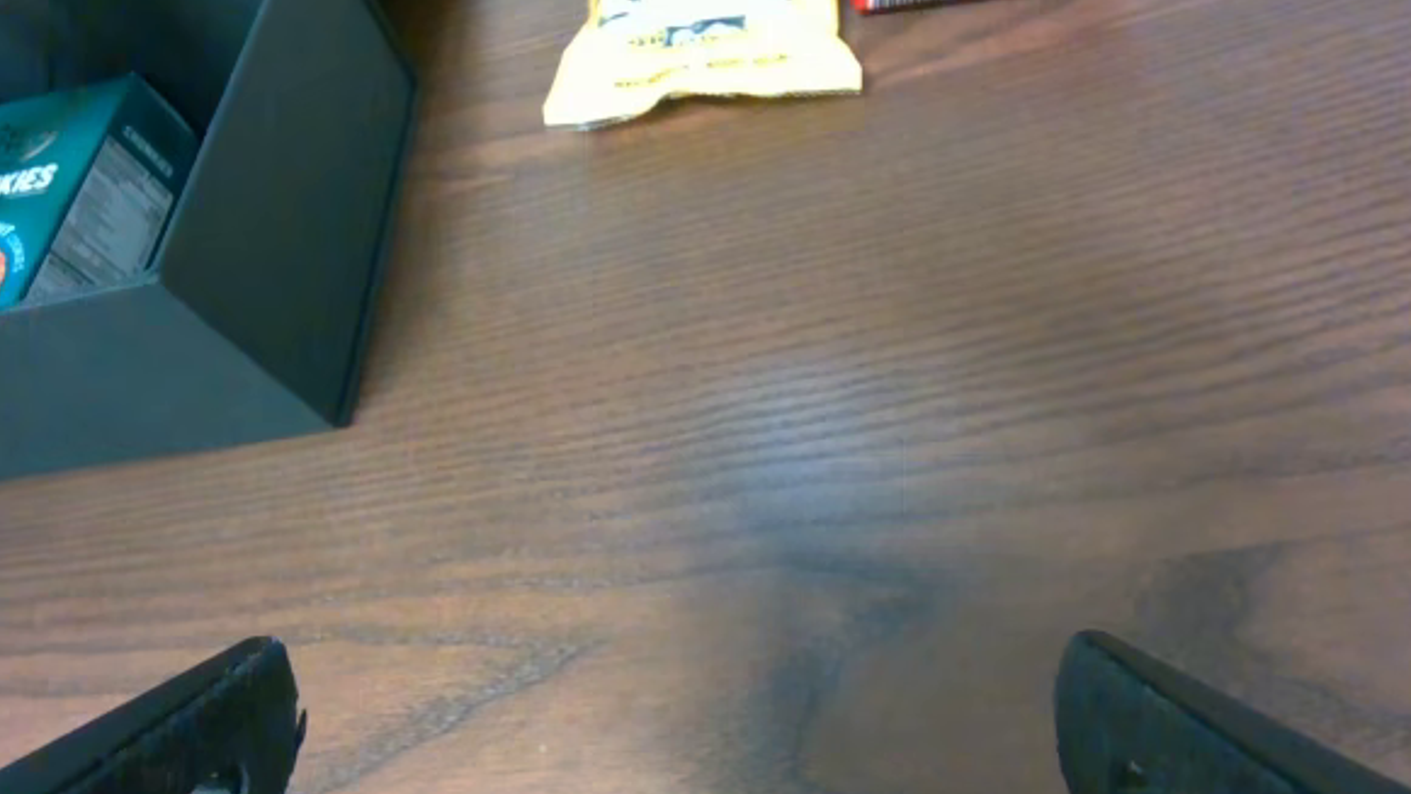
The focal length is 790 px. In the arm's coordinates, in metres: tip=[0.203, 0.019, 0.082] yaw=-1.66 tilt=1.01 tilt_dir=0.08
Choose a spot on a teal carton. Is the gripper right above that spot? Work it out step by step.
Teal carton: at (42, 219)
Spot straight below the gripper: (771, 791)
Offset right in the image ≈ -0.248 m
Offset up in the image ≈ 0.187 m
Image right, in the arm's axes = (cos(yaw), sin(yaw)) = (cos(-1.66), sin(-1.66)) = (-0.089, -0.996)
Image up, in the arm's axes = (-sin(yaw), cos(yaw)) = (0.996, -0.089)
Move = offset right × image right + offset up × image up = -0.248 × (-0.089, -0.996) + 0.187 × (0.996, -0.089) = (0.208, 0.230) m
Goal = tip + move = (0.203, 0.019) + (0.208, 0.230) = (0.411, 0.249) m
Length of the move = √(0.208² + 0.230²) = 0.310 m
Lined up (within 0.02 m)? 0.310 ≥ 0.02, so no
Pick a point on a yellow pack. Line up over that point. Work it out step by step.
Yellow pack: at (688, 35)
Spot straight below the gripper: (771, 791)
Offset right in the image ≈ -0.010 m
Offset up in the image ≈ 0.237 m
Image right, in the arm's axes = (cos(yaw), sin(yaw)) = (cos(-1.66), sin(-1.66)) = (-0.089, -0.996)
Image up, in the arm's axes = (-sin(yaw), cos(yaw)) = (0.996, -0.089)
Move = offset right × image right + offset up × image up = -0.010 × (-0.089, -0.996) + 0.237 × (0.996, -0.089) = (0.237, -0.011) m
Goal = tip + move = (0.203, 0.019) + (0.237, -0.011) = (0.440, 0.008) m
Length of the move = √(0.237² + (-0.011)²) = 0.237 m
Lined up before moving (within 0.02 m)? 0.237 ≥ 0.02, so no
